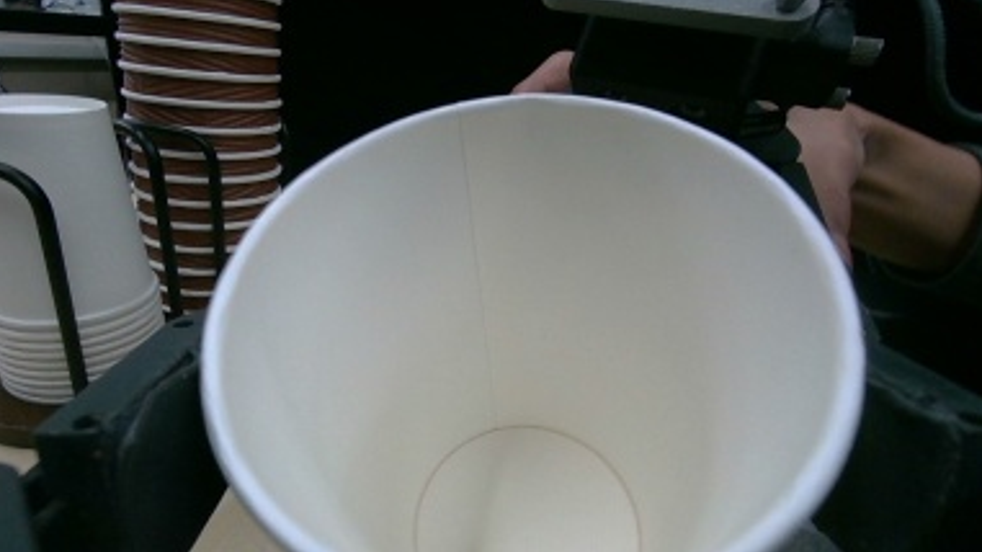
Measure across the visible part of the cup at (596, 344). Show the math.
Real size ≈ 7.5 cm
Edge pixels: (205, 342), (862, 347)
Size in pixels = sqrt((862 - 205)^2 + (347 - 342)^2) = 657 px
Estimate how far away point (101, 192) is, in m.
0.248
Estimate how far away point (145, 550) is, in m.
0.064
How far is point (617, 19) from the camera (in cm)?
14.7
